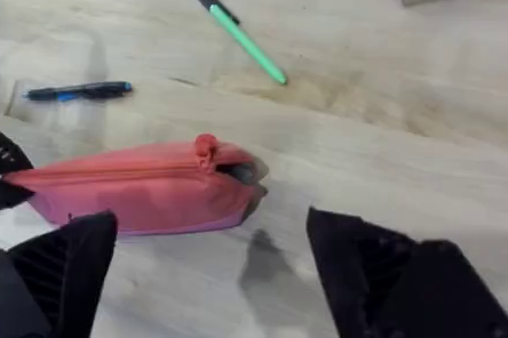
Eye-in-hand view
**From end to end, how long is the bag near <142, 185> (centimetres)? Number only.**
21.9

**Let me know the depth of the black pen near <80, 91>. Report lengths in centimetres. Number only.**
46.3

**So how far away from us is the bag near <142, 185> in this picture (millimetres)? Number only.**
334

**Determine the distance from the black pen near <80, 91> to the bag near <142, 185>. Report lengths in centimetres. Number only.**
18.9

